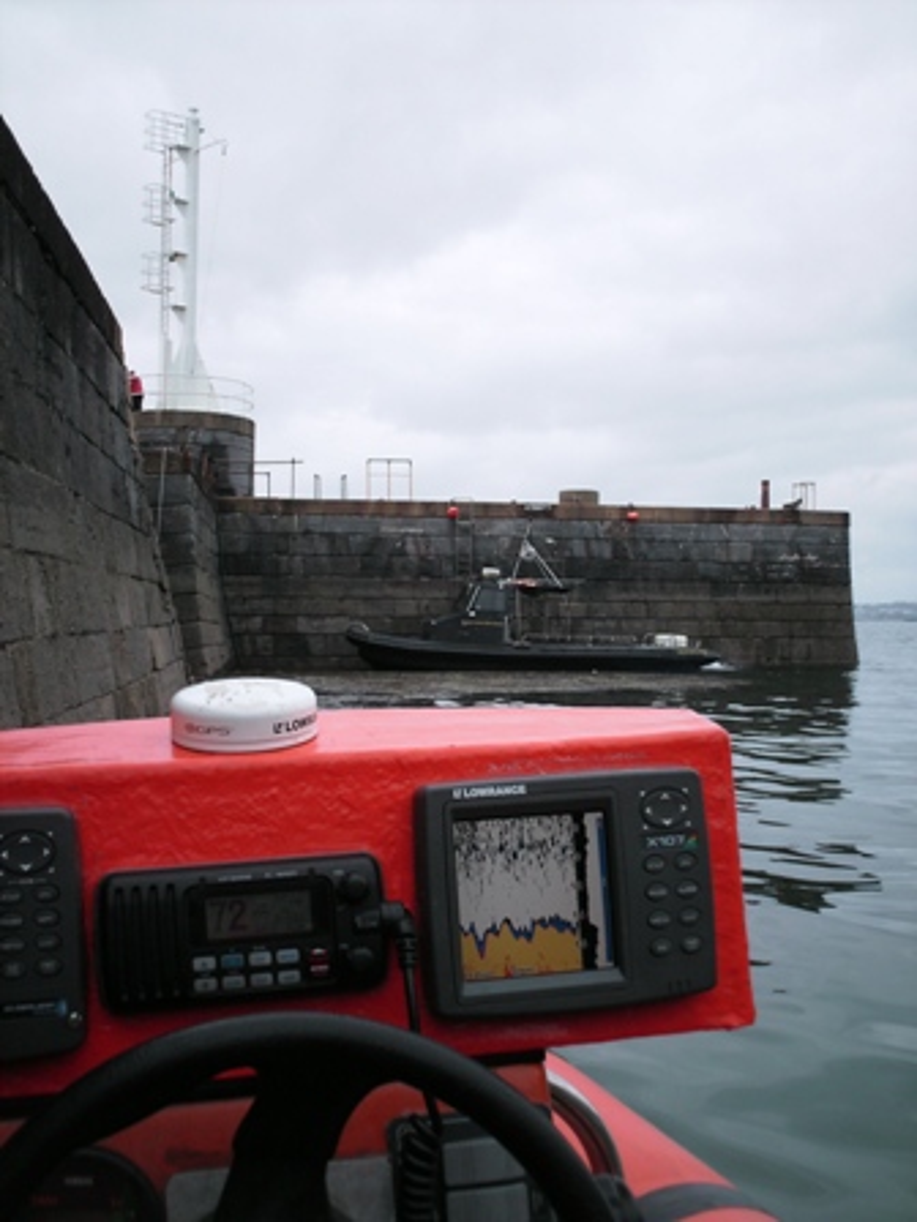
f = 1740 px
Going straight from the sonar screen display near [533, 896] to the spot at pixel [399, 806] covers 96 mm.
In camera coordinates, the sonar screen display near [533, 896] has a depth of 1037 mm.
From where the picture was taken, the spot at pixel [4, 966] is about 1010 mm away.
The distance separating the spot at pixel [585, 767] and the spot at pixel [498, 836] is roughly 66 mm.
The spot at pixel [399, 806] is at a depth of 1036 mm.
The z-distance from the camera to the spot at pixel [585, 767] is 1043 mm.
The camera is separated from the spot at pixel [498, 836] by 1036 mm.
